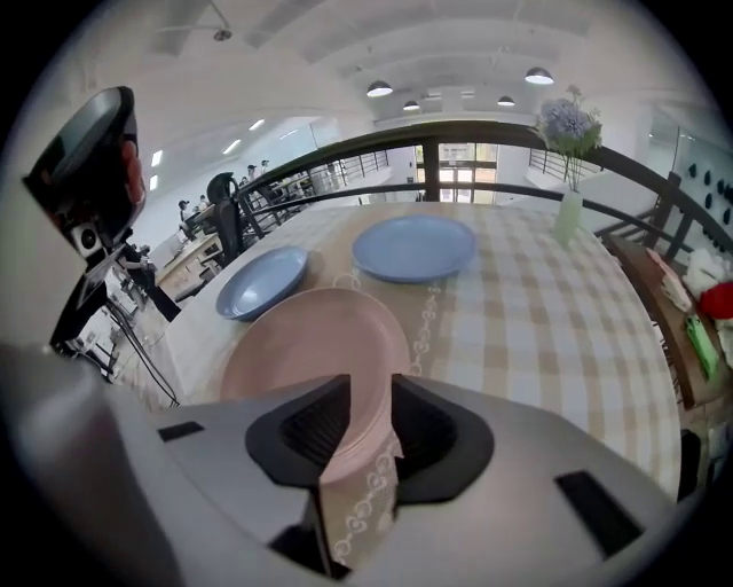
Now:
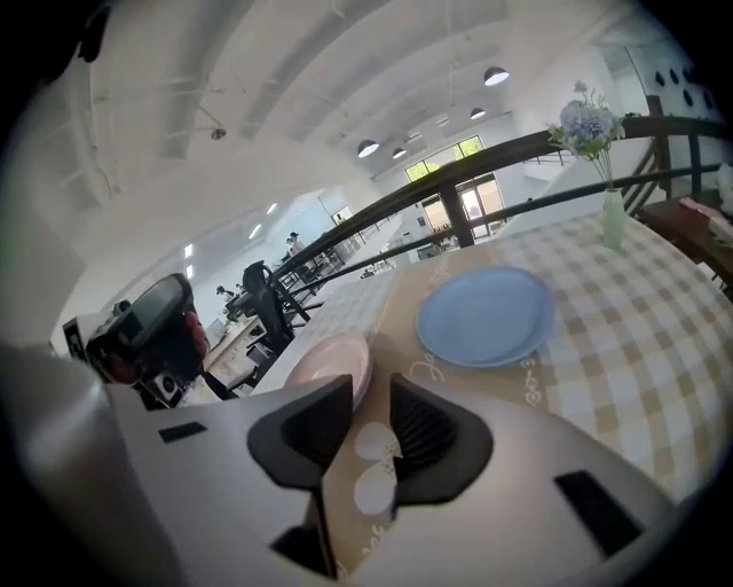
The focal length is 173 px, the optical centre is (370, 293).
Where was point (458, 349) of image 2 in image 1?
[380, 267]
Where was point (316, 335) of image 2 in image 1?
[265, 248]
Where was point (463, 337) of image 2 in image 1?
[388, 260]
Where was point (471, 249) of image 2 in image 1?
[432, 203]
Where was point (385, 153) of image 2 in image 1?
[397, 101]
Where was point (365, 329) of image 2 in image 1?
[311, 246]
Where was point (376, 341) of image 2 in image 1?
[315, 255]
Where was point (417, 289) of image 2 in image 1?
[369, 222]
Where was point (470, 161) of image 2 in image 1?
[460, 125]
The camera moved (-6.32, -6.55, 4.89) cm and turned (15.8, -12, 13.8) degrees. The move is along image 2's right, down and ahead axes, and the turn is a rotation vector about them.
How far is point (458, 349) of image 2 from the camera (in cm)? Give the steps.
Same point in image 1: (380, 267)
Lens distortion: too large to triangulate
Depth by eye: about 26.7 cm
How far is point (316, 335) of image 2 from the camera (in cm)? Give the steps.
Same point in image 1: (265, 248)
Lens distortion: too large to triangulate
Depth by eye: about 60.3 cm
